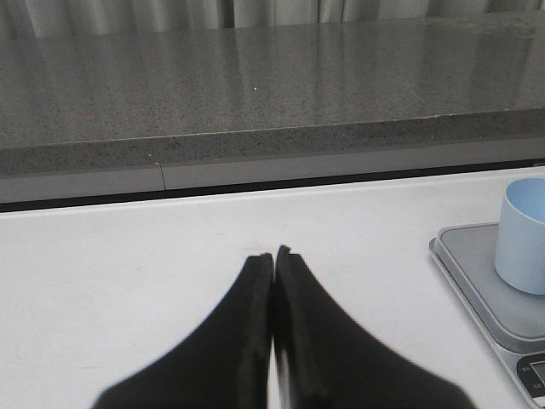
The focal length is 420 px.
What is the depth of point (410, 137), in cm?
56.8
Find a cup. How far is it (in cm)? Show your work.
Location: (519, 262)
Endpoints: (519, 180), (519, 289)
Apparent span = 289 − 180 = 109 px
Actual span ≈ 9.4 cm
Depth = focal length × actual span / apparent span = 420 × 9.4 / 109 = 36.2 cm
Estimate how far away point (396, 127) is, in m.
0.557
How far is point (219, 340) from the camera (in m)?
0.075
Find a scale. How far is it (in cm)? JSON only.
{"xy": [507, 314], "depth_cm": 34.9}
